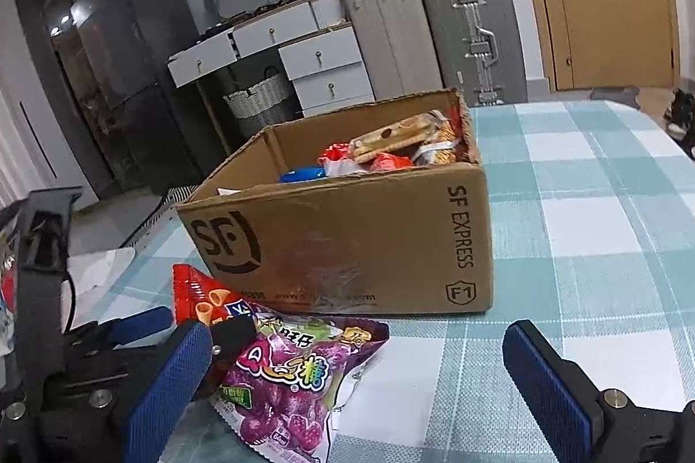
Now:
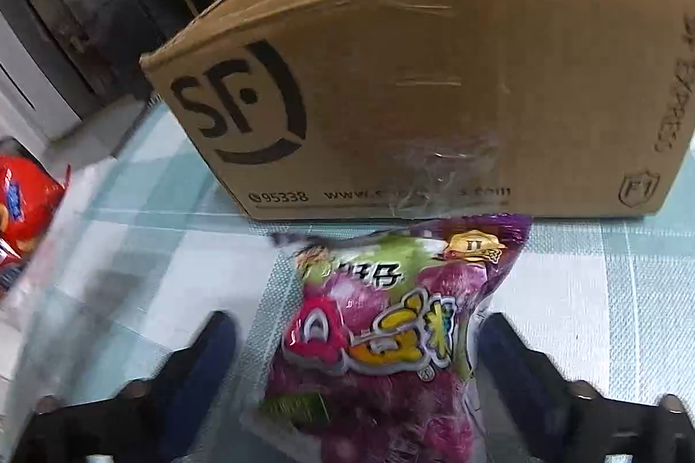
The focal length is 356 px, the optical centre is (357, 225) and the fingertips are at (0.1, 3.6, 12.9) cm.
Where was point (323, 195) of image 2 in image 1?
[273, 295]
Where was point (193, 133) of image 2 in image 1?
[202, 251]
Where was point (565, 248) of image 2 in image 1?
[418, 333]
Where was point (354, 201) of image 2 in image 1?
[290, 300]
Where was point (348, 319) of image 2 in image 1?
[274, 356]
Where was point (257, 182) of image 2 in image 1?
[237, 283]
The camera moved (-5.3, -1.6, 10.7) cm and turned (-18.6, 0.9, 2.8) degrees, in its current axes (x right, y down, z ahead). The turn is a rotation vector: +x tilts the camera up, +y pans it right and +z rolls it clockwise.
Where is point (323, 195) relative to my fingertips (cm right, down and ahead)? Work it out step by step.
Same point in image 1: (273, 295)
Lens distortion: too large to triangulate
Depth ≈ 16.1 cm
Right of the camera = (x - centre x) × depth / focal length = (323 - 357) × 16.1 / 356 = -1.5 cm
Down from the camera = (y - centre y) × depth / focal length = (195 - 225) × 16.1 / 356 = -1.4 cm
Offset = (right, down, depth) - fingertips = (-1.5, -1.4, 16.1) - (0.1, 3.6, 12.9) = (-1.6, -5.0, 3.2) cm
Between the fingers? no
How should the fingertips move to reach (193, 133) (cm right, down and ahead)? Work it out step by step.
Same point in image 1: (202, 251)
Lens distortion: too large to triangulate
Depth ≈ 13.8 cm
Right of the camera ≈ -7.1 cm
Down from the camera ≈ -4.0 cm
Offset = (right, down, depth) - fingertips = (-7.1, -4.0, 13.8) - (0.1, 3.6, 12.9) = (-7.2, -7.6, 0.9) cm
Between the fingers? no
